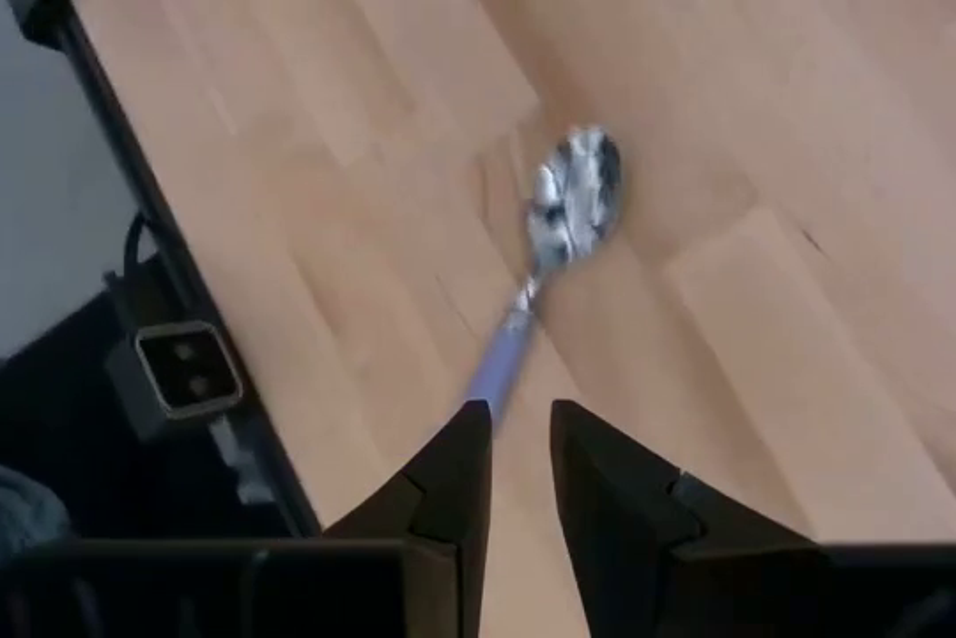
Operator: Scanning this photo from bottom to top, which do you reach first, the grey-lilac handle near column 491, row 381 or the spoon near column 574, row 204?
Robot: the grey-lilac handle
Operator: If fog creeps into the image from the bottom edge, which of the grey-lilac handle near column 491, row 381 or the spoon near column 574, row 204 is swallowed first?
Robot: the grey-lilac handle
